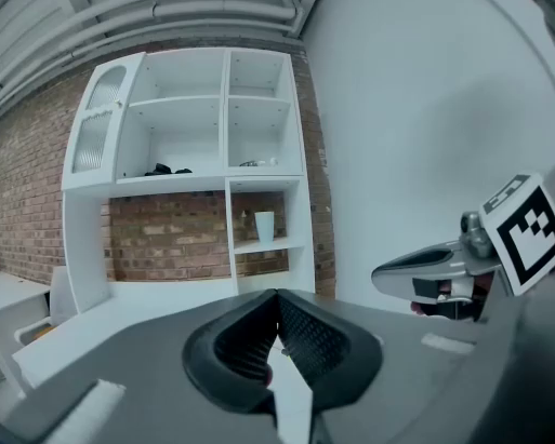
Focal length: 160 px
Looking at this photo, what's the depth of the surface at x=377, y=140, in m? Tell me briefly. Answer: The surface at x=377, y=140 has a depth from the camera of 0.628 m.
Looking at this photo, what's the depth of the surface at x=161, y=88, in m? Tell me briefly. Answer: The surface at x=161, y=88 has a depth from the camera of 0.661 m.
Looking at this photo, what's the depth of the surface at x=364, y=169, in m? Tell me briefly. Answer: The surface at x=364, y=169 has a depth from the camera of 0.734 m.
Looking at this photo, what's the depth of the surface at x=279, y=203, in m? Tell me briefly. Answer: The surface at x=279, y=203 has a depth from the camera of 0.926 m.
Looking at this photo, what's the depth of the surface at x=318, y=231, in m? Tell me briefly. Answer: The surface at x=318, y=231 has a depth from the camera of 1.000 m.
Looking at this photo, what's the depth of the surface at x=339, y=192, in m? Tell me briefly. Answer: The surface at x=339, y=192 has a depth from the camera of 0.936 m.
